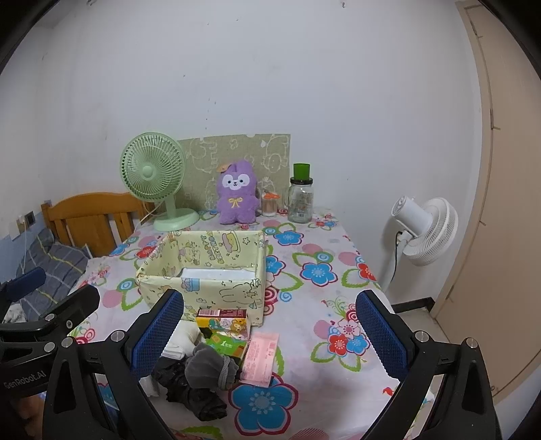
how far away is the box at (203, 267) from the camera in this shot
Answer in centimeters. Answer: roughly 42.4 centimeters
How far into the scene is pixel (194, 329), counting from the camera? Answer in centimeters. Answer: roughly 27.3 centimeters
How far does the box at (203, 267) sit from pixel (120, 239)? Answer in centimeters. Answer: roughly 70.3 centimeters
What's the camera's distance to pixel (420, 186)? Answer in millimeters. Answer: roughly 750 millimeters
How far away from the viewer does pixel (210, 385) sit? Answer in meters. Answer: roughly 0.176 meters
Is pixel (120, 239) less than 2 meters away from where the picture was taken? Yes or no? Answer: yes
